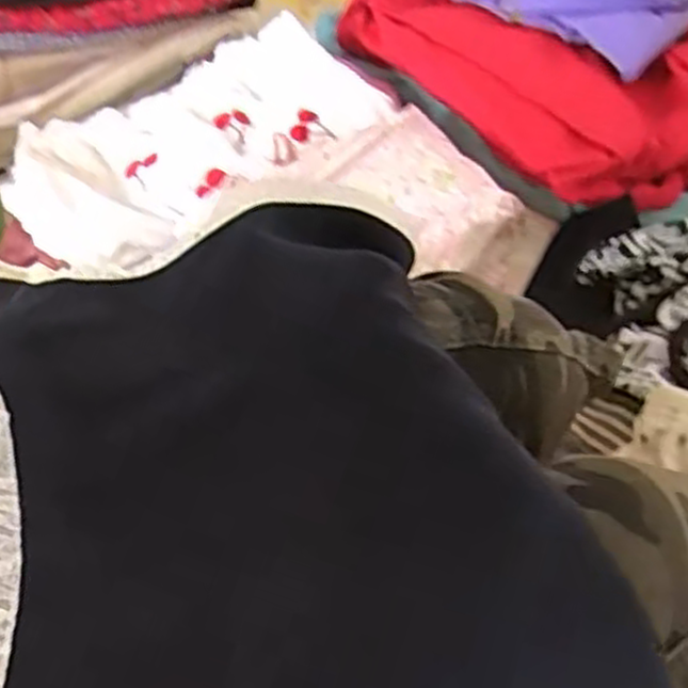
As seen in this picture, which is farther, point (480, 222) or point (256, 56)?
point (256, 56)

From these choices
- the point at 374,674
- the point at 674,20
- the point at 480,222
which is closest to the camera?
the point at 374,674

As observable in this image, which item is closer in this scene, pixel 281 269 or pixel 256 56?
pixel 281 269

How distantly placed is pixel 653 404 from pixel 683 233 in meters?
0.282

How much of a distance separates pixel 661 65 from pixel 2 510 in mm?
852

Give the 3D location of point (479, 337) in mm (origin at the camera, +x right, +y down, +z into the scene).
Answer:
(66, -3, 415)

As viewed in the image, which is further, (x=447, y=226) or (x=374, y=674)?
(x=447, y=226)

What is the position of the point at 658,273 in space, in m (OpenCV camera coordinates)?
(0.255, -0.056, 0.697)

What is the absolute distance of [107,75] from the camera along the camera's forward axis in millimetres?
1074

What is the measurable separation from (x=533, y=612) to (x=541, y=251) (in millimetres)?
668

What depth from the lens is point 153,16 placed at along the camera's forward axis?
1070 millimetres

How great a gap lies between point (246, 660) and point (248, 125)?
759 mm

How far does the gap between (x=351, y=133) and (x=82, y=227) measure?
0.299m

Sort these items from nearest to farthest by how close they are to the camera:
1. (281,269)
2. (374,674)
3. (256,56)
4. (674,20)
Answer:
(374,674)
(281,269)
(674,20)
(256,56)

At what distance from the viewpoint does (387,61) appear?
1.061 meters

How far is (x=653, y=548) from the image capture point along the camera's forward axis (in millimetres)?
309

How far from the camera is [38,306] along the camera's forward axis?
0.426m

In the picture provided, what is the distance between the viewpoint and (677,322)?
2.163ft

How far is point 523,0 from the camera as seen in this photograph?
3.405 feet

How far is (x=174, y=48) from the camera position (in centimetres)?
111.2

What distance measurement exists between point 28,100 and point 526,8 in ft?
1.969

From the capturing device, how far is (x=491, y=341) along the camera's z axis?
41.4 cm

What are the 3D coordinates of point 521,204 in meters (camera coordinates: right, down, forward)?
(0.187, -0.146, 0.914)
